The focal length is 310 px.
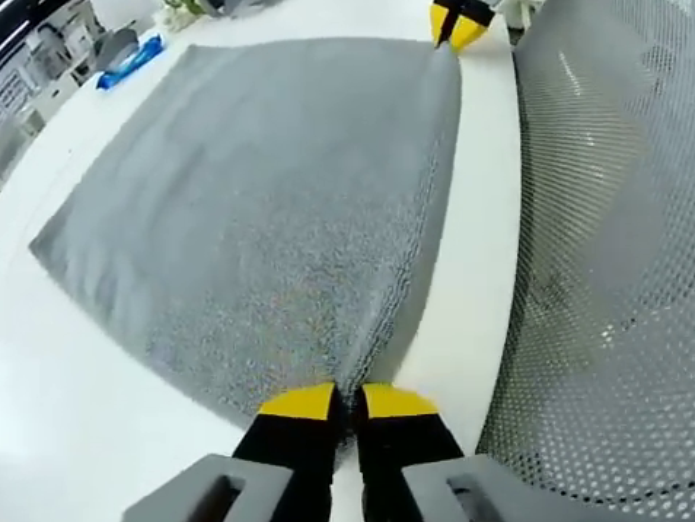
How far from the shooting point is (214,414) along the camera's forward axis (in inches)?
5.00

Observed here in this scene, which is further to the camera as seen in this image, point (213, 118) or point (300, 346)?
point (213, 118)

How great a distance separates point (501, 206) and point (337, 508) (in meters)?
0.17

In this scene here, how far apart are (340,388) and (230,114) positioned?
23.8cm

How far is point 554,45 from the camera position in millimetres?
167

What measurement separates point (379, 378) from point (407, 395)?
0.03 m

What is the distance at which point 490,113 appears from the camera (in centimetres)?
19.1

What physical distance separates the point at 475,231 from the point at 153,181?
243mm

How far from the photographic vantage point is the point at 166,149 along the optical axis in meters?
0.23

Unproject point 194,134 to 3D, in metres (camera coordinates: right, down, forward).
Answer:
(-0.137, -0.109, 0.234)

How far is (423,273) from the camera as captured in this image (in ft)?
0.48

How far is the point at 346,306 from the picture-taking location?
143 millimetres

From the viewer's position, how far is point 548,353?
0.11 meters

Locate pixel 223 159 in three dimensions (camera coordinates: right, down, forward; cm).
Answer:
(-9.3, -7.4, 20.8)

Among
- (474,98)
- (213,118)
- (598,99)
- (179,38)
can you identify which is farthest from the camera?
(179,38)

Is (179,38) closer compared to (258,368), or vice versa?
(258,368)

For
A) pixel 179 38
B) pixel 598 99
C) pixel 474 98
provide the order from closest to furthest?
pixel 598 99 → pixel 474 98 → pixel 179 38

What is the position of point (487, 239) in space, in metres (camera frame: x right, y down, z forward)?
(0.072, -0.010, 0.147)

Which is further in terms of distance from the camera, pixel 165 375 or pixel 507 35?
pixel 507 35

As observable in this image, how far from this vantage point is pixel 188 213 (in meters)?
0.19

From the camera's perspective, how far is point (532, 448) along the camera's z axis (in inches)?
3.59

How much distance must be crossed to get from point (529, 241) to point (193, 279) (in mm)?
188

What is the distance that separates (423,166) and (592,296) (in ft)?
0.39
